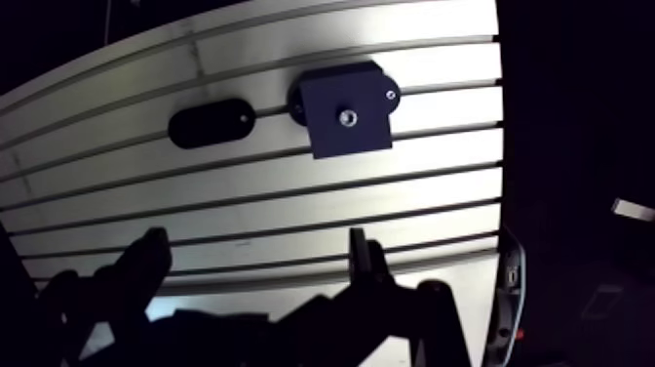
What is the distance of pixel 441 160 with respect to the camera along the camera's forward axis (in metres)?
0.418

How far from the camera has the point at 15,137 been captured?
0.410 metres

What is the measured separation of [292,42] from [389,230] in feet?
0.825

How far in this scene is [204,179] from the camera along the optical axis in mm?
436

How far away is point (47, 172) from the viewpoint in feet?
1.429

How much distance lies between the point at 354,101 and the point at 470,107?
153 mm

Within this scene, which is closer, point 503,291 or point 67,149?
point 67,149

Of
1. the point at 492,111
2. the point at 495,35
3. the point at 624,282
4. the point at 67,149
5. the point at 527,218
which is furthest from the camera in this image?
the point at 624,282

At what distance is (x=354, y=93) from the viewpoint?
0.319 m

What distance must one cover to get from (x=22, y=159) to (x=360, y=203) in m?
0.500

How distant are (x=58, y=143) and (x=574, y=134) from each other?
173.8 cm

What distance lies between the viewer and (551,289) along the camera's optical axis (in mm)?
1727

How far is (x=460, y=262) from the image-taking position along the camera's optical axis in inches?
18.64

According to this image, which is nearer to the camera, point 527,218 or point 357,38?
point 357,38

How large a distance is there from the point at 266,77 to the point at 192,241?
24.3 cm

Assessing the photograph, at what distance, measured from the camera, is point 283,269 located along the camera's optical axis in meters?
0.492

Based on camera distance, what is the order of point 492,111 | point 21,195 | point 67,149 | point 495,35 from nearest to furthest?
point 495,35
point 492,111
point 67,149
point 21,195

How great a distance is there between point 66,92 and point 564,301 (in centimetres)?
234.3

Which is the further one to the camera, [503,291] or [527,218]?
[527,218]

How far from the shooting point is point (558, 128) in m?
1.338

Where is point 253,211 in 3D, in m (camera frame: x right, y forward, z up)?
(-0.085, 0.454, -0.022)

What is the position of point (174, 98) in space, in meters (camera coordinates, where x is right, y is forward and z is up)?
(-0.169, 0.392, 0.109)

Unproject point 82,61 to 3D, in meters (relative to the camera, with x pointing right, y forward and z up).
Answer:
(-0.296, 0.368, 0.163)
